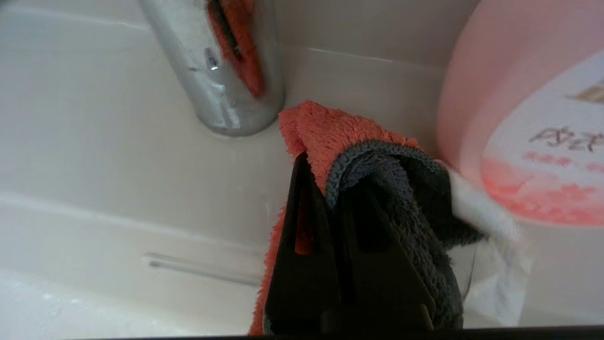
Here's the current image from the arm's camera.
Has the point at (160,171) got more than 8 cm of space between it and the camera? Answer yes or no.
yes
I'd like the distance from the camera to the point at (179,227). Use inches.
5.4 in
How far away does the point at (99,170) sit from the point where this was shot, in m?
0.148 m
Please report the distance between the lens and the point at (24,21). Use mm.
195 mm
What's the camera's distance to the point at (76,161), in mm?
150 mm
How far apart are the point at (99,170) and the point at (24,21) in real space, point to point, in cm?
13.4 cm
